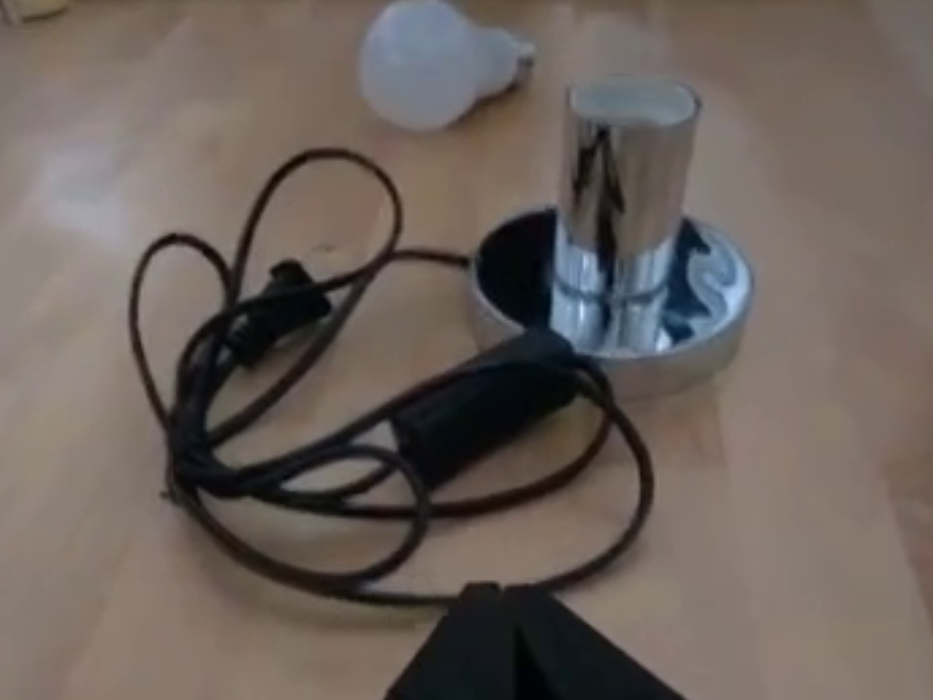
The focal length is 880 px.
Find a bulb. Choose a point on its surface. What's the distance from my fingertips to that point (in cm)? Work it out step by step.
Where the fingertips would meet: pixel (503, 622), depth ≈ 11.0 cm
Bulb: pixel (443, 63), depth ≈ 41.7 cm
Forward = object depth - fingertip depth = 41.7 - 11.0 = 30.7 cm
Right of the fingertips ≈ 0.0 cm
Down from the fingertips ≈ -21.2 cm
Total distance = √(forward² + right² + down²) = √(30.7² + 0.0² + (-21.2)²) = 37.3 cm
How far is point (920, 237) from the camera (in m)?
0.339
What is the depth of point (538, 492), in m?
0.257
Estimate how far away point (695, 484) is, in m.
0.258
